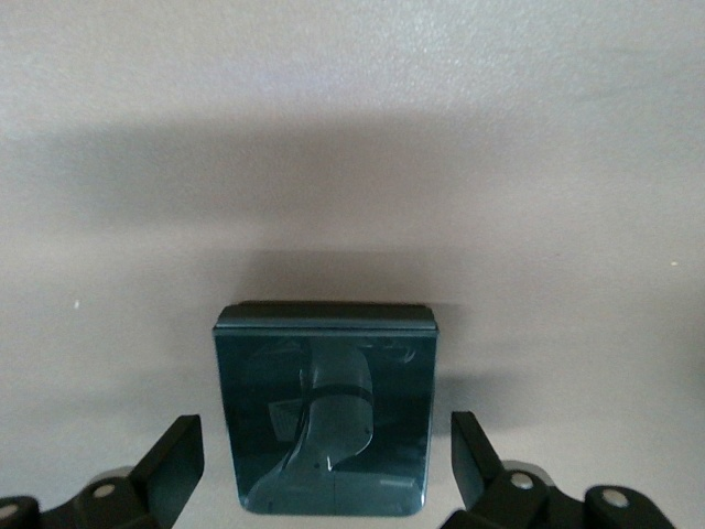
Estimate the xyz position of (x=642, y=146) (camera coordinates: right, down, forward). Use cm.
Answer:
(8.6, -3.6, 12.6)

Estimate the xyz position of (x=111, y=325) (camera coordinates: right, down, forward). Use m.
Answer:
(-0.087, 0.021, 0.152)

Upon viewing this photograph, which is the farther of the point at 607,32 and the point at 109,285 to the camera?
the point at 109,285

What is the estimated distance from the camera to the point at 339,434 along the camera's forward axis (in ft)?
0.473

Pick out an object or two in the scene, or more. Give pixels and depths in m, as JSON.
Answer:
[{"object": "phone", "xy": [325, 406], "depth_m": 0.141}]

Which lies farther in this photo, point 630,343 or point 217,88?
point 630,343

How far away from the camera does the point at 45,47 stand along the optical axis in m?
0.119

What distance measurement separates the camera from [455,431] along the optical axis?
5.61 inches

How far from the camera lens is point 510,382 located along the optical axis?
15.8cm

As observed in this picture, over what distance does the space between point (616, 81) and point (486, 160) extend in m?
0.041

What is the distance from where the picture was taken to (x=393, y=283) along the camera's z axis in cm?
14.5

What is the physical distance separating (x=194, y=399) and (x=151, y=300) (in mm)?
43

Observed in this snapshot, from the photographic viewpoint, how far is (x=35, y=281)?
0.479ft

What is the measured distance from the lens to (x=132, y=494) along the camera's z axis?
102 mm

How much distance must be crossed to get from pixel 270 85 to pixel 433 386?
0.344ft

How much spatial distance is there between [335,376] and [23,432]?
0.444ft

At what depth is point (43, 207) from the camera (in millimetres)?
136
